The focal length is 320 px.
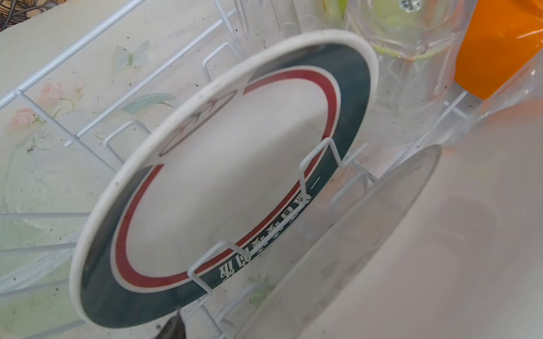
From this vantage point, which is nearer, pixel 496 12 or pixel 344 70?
pixel 344 70

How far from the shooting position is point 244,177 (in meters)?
0.16

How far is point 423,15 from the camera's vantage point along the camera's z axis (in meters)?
0.17

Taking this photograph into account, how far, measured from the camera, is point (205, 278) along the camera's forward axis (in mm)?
200

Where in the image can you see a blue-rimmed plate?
(467, 299)

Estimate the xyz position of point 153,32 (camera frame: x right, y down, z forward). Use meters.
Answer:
(-0.131, -0.143, 0.353)

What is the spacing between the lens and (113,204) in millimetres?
102

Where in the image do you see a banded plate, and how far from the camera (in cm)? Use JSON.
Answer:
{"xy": [225, 183], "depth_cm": 15.1}

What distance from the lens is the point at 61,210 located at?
295mm

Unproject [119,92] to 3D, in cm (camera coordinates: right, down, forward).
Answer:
(-15.8, -7.5, 33.1)

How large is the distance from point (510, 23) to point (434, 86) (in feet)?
0.23

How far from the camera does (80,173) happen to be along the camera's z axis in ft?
1.00

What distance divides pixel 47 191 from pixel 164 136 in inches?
10.89

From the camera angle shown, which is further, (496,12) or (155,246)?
(496,12)

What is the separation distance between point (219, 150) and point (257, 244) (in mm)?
97

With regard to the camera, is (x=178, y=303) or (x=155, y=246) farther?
(x=178, y=303)

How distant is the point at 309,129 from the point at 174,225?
0.08m

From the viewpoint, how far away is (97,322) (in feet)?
0.46

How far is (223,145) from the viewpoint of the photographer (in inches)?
5.17
